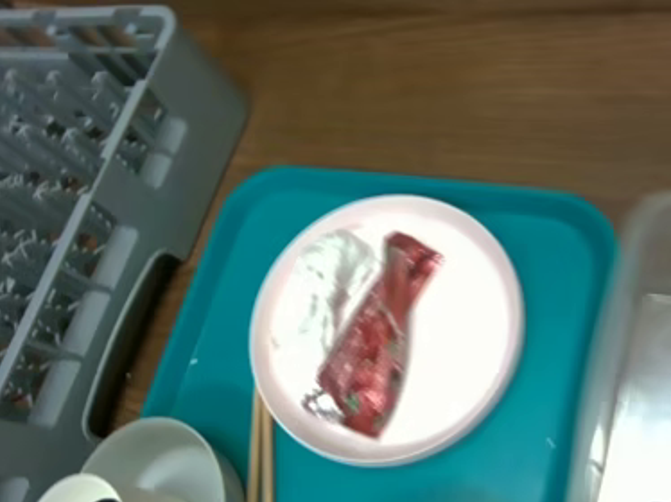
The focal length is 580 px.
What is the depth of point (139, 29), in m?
0.47
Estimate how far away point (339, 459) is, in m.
0.36
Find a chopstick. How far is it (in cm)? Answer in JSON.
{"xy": [262, 483], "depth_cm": 39.0}
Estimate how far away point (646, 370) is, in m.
0.34
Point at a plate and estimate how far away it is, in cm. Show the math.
Position in the image: (465, 323)
Opposite edges: (287, 429), (485, 232)
Size in the image = sqrt((485 - 287)^2 + (429 - 232)^2) = 279 px
Real size ≈ 18.2 cm
Depth = focal length * real size / size in the image = 580 * 18.2 / 279 = 37.8 cm
